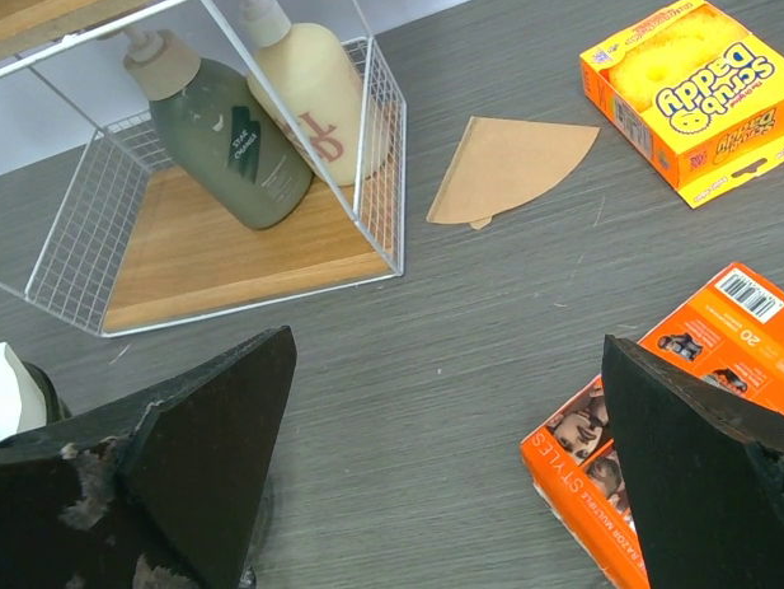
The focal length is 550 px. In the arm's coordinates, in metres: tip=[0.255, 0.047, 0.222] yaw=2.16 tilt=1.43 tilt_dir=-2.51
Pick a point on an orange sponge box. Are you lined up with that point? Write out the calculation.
Orange sponge box: pixel (700, 93)
Going straight down, the gripper lands at: (562, 485)
Gap right in the picture ≈ 0.125 m
Gap up in the picture ≈ 0.248 m
Picture right, in the arm's axes = (cos(yaw), sin(yaw)) = (cos(2.16), sin(2.16)) = (-0.556, 0.831)
Picture up, in the arm's axes = (-sin(yaw), cos(yaw)) = (-0.831, -0.556)
Move = gap right * picture right + gap up * picture up = 0.125 * (-0.556, 0.831) + 0.248 * (-0.831, -0.556) = (-0.276, -0.034) m
Goal = tip + move = (0.255, 0.047) + (-0.276, -0.034) = (-0.021, 0.013) m
Distance to move = sqrt((-0.276)^2 + (-0.034)^2) = 0.278 m
Lined up (within 0.02 m)? 0.278 >= 0.02, so no
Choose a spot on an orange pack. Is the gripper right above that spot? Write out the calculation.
Orange pack: pixel (742, 337)
Going straight down, the gripper lands at: (562, 485)
Gap right in the picture ≈ 0.110 m
Gap up in the picture ≈ 0.073 m
Picture right, in the arm's axes = (cos(yaw), sin(yaw)) = (cos(2.16), sin(2.16)) = (-0.556, 0.831)
Picture up, in the arm's axes = (-sin(yaw), cos(yaw)) = (-0.831, -0.556)
Move = gap right * picture right + gap up * picture up = 0.110 * (-0.556, 0.831) + 0.073 * (-0.831, -0.556) = (-0.122, 0.051) m
Goal = tip + move = (0.255, 0.047) + (-0.122, 0.051) = (0.133, 0.098) m
Distance to move = sqrt((-0.122)^2 + 0.051^2) = 0.132 m
Lined up (within 0.02 m)? 0.132 >= 0.02, so no
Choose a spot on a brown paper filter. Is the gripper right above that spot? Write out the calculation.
Brown paper filter: pixel (517, 155)
Going straight down, the gripper lands at: (562, 485)
Gap right in the picture ≈ -0.014 m
Gap up in the picture ≈ 0.268 m
Picture right, in the arm's axes = (cos(yaw), sin(yaw)) = (cos(2.16), sin(2.16)) = (-0.556, 0.831)
Picture up, in the arm's axes = (-sin(yaw), cos(yaw)) = (-0.831, -0.556)
Move = gap right * picture right + gap up * picture up = -0.014 * (-0.556, 0.831) + 0.268 * (-0.831, -0.556) = (-0.215, -0.161) m
Goal = tip + move = (0.255, 0.047) + (-0.215, -0.161) = (0.040, -0.114) m
Distance to move = sqrt((-0.215)^2 + (-0.161)^2) = 0.269 m
Lined up (within 0.02 m)? 0.269 >= 0.02, so no
